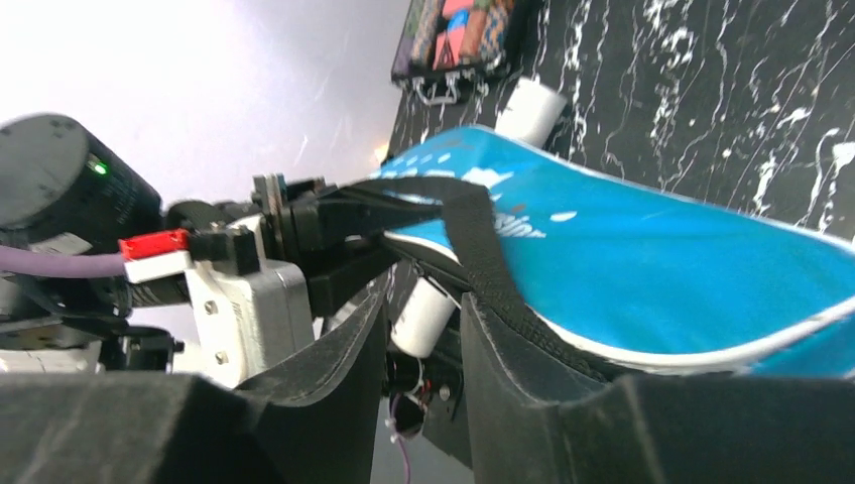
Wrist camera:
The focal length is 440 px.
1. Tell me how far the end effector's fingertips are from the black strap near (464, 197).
approx. 11.1 cm
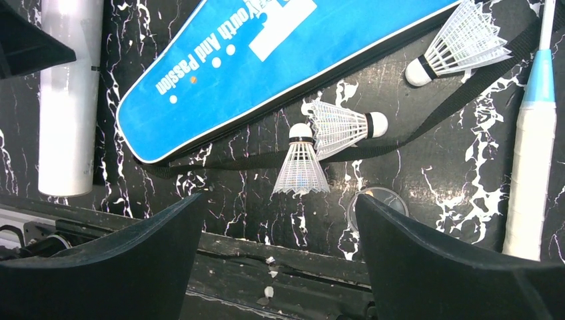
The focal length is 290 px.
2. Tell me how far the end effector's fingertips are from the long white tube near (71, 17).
approx. 38.7 cm
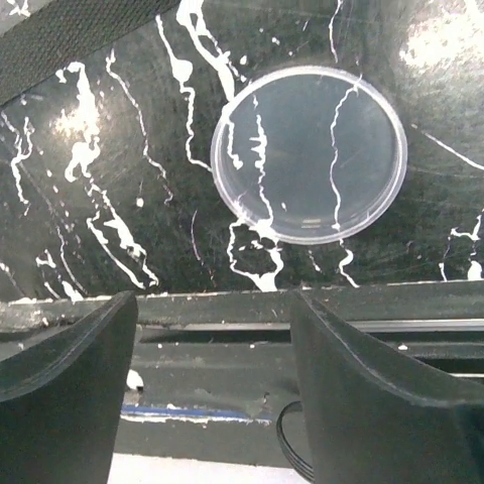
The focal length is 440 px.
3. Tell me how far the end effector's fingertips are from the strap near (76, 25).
approx. 10.6 cm
